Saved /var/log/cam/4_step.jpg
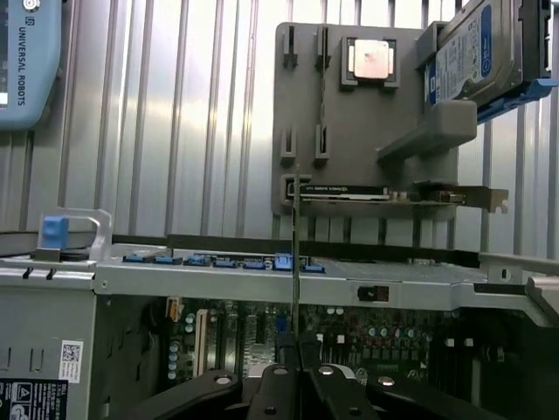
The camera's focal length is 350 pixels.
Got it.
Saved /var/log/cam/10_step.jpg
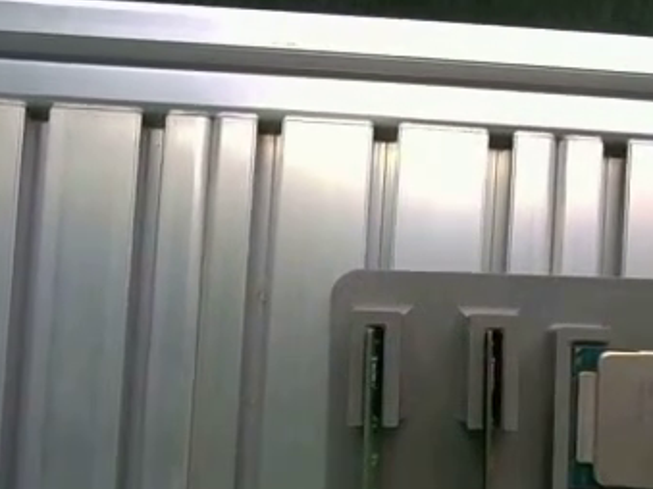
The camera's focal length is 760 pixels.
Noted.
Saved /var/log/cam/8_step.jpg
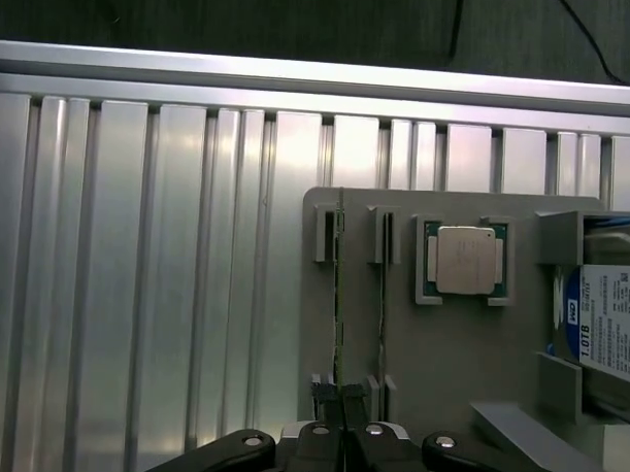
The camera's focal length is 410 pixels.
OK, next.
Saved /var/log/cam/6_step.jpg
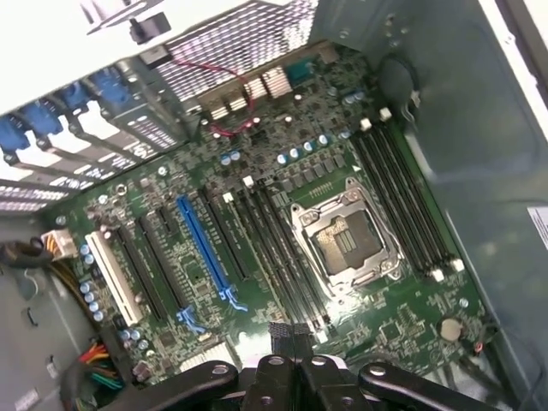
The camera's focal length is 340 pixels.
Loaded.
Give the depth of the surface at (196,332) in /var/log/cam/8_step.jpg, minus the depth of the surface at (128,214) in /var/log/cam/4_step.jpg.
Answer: -0.105 m
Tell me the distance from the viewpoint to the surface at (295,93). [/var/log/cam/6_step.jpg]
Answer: 0.308 m
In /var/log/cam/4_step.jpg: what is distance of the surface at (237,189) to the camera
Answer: 0.382 m
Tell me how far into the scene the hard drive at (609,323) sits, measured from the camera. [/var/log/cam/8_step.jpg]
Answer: 0.214 m
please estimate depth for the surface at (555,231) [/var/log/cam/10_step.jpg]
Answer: 0.257 m
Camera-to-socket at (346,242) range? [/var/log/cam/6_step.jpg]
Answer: 0.307 m
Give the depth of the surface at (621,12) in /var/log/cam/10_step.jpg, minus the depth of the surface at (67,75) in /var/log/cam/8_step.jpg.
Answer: 0.839 m
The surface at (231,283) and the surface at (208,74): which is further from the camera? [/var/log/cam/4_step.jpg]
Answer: The surface at (208,74)
